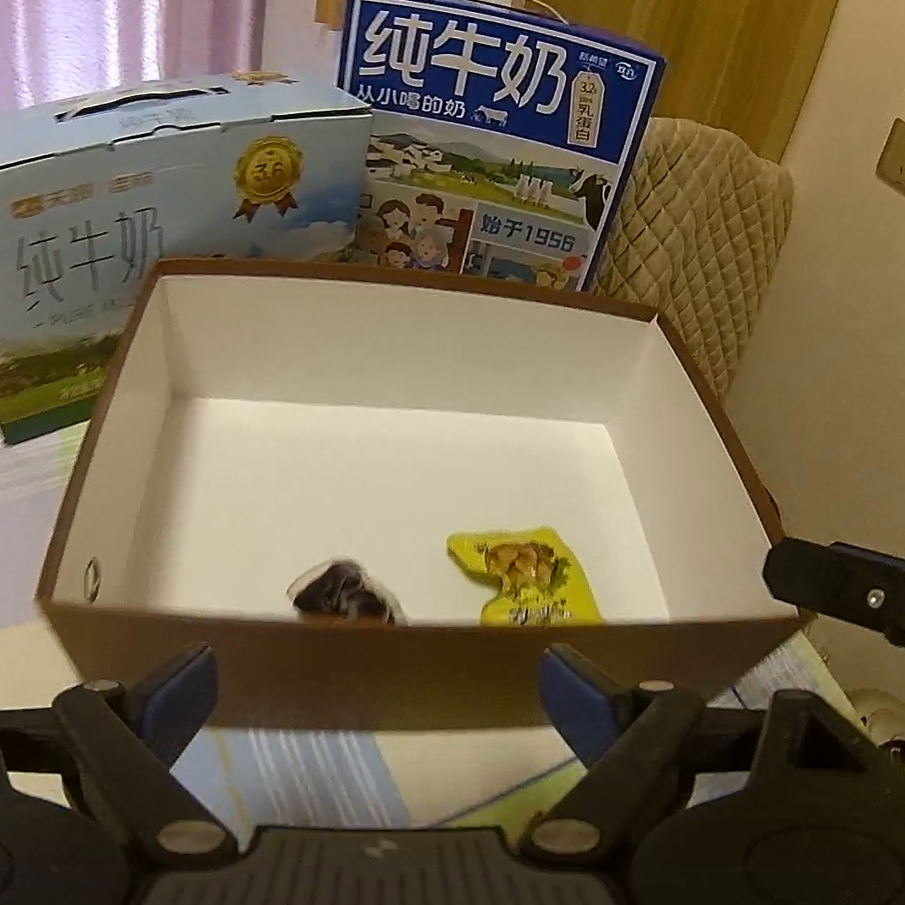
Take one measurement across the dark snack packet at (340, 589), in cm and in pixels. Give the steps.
Real size: about 5.7 cm
Opposite edges: (290, 585), (390, 593)
Apparent size = sqrt((390 - 290)^2 + (593 - 585)^2) = 100 px
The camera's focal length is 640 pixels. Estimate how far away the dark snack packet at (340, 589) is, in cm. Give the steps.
Depth = focal length * real size / apparent size = 640 * 5.7 / 100 = 36.5 cm
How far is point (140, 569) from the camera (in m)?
0.352
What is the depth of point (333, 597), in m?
0.349
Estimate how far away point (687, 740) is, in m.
0.083
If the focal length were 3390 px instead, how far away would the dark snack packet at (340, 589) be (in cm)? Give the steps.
Depth = focal length * real size / apparent size = 3390 * 5.7 / 100 = 193.2 cm
